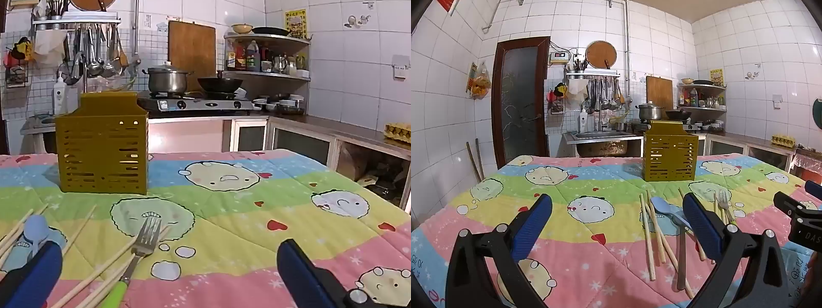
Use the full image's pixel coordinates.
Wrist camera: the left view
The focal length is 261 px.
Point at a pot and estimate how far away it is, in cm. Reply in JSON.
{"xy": [167, 80], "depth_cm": 151.7}
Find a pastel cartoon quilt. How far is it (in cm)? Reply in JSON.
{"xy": [252, 226], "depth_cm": 31.7}
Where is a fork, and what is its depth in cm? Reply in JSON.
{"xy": [146, 238], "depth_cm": 29.5}
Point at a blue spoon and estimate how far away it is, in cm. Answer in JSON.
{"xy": [36, 228], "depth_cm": 29.2}
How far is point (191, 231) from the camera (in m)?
0.32
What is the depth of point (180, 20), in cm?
183.7
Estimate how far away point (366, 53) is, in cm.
137.1
